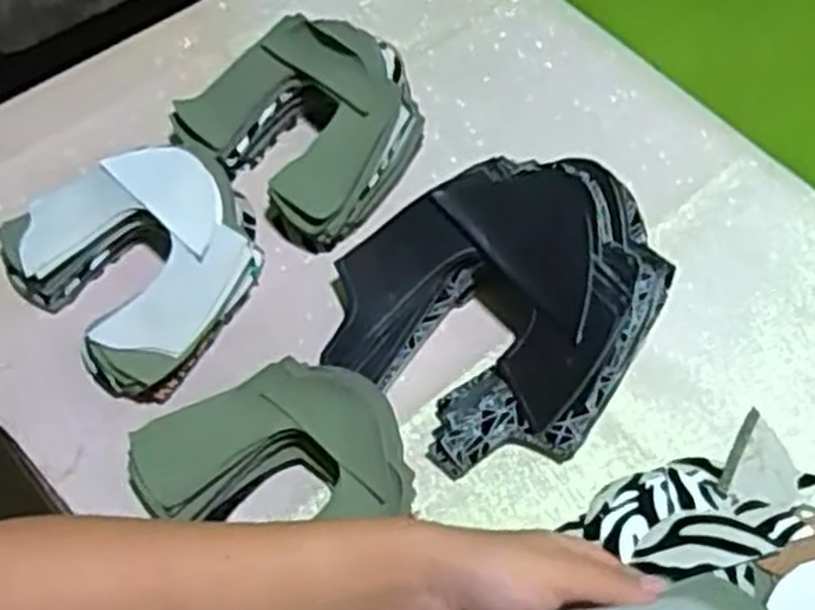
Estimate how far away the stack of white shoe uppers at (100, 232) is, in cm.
64.5
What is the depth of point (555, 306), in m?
0.576
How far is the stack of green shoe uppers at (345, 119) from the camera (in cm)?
70.4
